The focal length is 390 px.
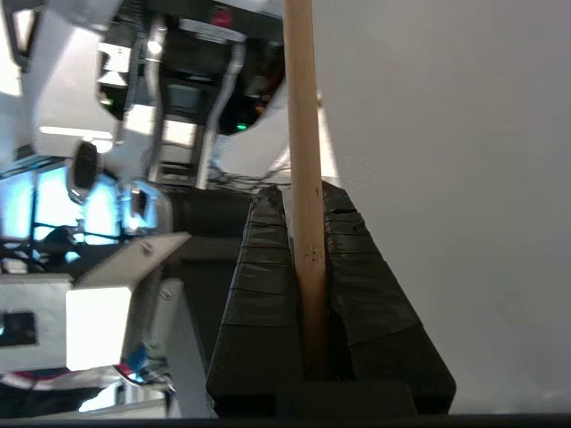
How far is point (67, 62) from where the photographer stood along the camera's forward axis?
0.609 metres

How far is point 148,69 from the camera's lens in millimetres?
697

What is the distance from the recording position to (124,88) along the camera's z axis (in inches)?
28.66

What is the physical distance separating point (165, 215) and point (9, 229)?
1.596 m

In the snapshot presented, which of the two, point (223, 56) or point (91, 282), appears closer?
point (91, 282)

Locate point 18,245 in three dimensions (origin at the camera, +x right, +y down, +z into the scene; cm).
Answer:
(-130.6, 15.2, 178.5)

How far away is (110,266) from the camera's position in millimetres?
352

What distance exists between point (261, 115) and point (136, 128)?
556 mm

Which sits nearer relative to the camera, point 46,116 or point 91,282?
point 91,282

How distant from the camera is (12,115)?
1.046 m

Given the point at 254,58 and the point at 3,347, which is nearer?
the point at 3,347

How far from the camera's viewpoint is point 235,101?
0.798 meters

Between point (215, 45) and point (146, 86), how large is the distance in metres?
0.166

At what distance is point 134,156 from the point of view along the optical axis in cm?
129.3

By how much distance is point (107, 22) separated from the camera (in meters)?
0.557

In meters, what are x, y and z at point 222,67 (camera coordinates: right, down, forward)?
(-0.121, -0.277, 0.724)

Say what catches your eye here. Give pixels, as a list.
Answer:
- chopsticks (306,178)

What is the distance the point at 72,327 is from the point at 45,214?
144.9 centimetres
